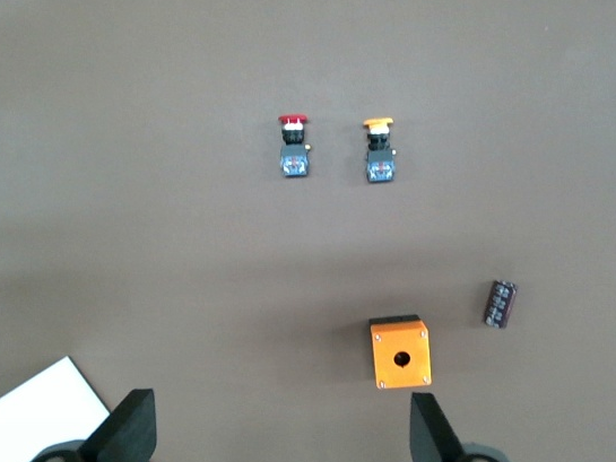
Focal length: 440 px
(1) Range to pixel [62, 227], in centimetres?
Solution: 63.4 cm
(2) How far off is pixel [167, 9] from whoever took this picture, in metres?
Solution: 0.588 m
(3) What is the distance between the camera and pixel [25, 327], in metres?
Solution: 0.658 m
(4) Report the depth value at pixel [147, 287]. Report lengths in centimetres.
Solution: 63.8 cm
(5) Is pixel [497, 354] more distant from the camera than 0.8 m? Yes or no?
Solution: no
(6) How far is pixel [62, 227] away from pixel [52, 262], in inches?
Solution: 2.2 in
